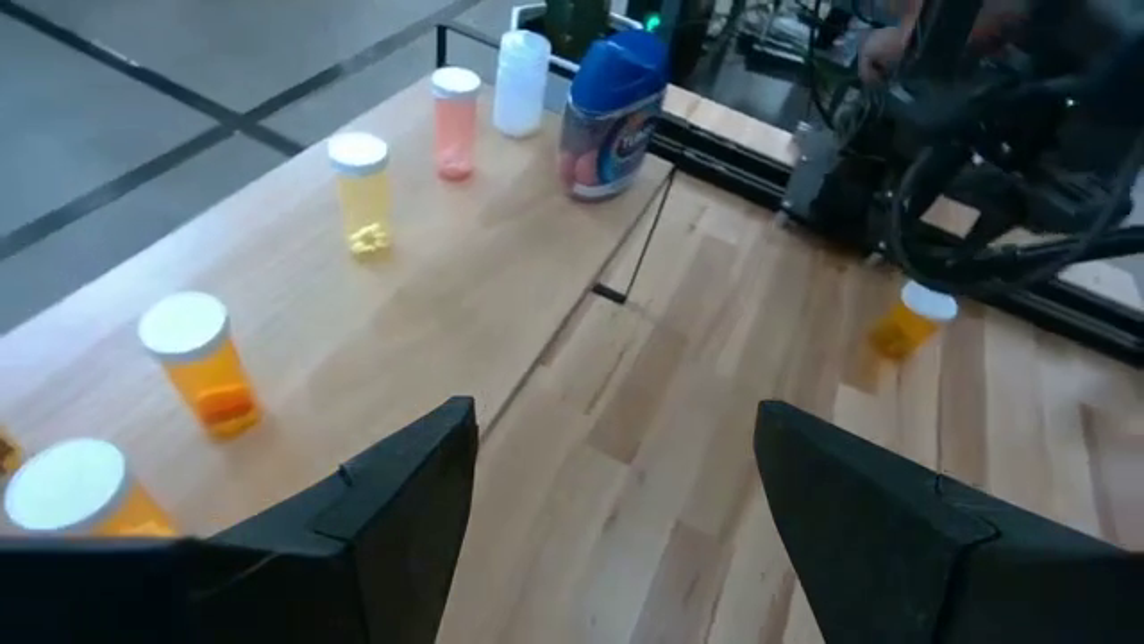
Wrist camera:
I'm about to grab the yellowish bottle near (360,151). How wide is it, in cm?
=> Roughly 2.3 cm.
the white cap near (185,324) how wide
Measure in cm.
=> Roughly 2.9 cm.
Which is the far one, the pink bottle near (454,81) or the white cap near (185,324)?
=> The pink bottle.
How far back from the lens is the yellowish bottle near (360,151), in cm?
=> Roughly 26.9 cm.
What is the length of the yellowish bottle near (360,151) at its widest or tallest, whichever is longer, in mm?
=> Roughly 64 mm.
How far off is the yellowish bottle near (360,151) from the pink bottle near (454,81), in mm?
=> Roughly 85 mm.
